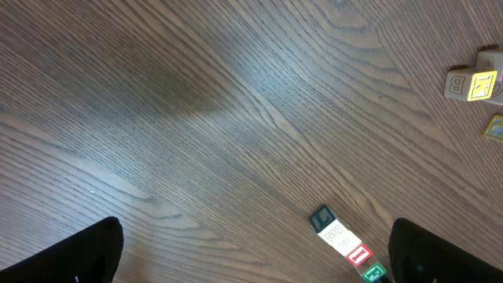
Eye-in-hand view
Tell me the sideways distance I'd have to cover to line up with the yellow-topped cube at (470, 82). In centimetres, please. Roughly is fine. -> Right by 23cm
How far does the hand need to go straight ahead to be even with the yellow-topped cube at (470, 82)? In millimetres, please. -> Approx. 198mm
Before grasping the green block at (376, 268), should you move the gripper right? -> Yes
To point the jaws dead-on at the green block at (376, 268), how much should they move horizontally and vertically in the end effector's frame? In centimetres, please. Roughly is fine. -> Right by 18cm, then down by 26cm
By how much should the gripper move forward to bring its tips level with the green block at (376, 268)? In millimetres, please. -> Approx. 181mm
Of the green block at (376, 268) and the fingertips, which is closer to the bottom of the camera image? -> The green block at (376, 268)
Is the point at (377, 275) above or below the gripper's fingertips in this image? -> Below
